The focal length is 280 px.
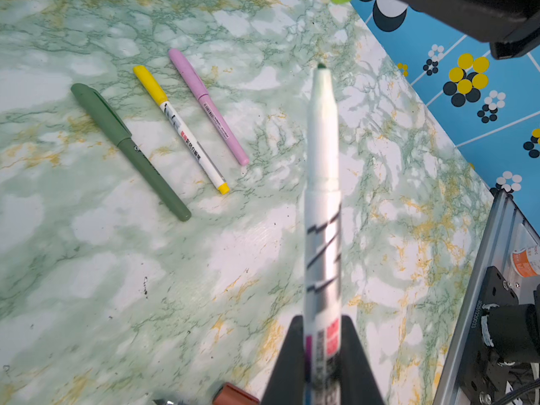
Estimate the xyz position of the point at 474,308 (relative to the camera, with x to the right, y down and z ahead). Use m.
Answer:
(0.290, 0.141, 0.371)

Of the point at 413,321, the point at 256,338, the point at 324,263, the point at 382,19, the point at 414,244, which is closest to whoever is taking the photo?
the point at 324,263

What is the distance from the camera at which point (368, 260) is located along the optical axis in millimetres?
329

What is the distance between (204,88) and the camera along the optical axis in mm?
302

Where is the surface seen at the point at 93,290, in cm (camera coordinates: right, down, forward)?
(-11.9, 5.5, 22.8)

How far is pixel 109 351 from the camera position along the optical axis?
22.1 centimetres

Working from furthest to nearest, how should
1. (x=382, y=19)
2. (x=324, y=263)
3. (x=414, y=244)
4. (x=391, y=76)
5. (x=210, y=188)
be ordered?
1. (x=382, y=19)
2. (x=391, y=76)
3. (x=414, y=244)
4. (x=210, y=188)
5. (x=324, y=263)

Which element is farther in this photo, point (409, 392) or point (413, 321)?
point (413, 321)

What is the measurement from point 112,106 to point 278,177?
0.165 meters

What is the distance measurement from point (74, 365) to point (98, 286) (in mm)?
43

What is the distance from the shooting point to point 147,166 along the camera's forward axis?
0.840 feet

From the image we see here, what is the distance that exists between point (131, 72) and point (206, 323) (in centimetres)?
22.8

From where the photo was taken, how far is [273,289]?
275mm

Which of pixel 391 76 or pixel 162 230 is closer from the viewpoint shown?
pixel 162 230

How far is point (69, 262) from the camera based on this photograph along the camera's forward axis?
0.748ft

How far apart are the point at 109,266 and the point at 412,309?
1.027ft

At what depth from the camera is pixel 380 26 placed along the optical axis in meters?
0.553

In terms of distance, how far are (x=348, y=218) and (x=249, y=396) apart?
19.0 cm

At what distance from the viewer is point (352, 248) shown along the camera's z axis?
12.81 inches

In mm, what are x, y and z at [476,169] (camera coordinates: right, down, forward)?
(456, -65, 549)

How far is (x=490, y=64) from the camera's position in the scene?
1.465 feet

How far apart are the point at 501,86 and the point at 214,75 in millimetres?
522

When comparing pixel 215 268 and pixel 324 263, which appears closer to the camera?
pixel 324 263
